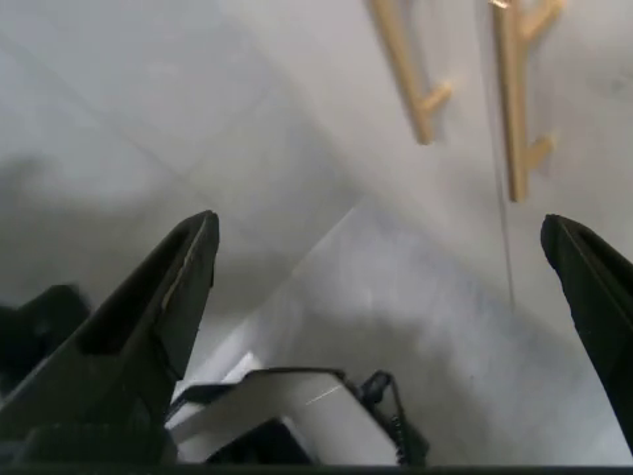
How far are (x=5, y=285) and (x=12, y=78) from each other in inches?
11.77

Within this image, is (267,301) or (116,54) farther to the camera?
(267,301)

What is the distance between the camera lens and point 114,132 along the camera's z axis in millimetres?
568

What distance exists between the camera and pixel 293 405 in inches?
24.13

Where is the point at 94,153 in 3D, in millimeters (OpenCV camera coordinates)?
(-281, -107, 572)

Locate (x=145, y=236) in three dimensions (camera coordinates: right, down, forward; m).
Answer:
(-0.264, -0.001, 0.697)

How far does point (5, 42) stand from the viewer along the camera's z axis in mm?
463

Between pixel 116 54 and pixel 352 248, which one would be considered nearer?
pixel 116 54

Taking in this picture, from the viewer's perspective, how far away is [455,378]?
75.7 centimetres

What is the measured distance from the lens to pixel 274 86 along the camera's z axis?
25.34 inches

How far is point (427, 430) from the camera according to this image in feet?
2.455

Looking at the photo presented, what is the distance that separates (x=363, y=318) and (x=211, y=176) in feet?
1.402

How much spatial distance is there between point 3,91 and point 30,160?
0.084 metres

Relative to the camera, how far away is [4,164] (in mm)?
528

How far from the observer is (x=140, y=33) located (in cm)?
51.8

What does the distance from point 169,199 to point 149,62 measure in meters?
0.208

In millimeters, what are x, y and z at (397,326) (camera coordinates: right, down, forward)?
(164, 178, 852)

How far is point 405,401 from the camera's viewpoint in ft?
2.592

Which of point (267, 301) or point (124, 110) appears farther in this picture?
point (267, 301)

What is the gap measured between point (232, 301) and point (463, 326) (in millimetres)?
463

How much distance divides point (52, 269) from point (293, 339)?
491 mm
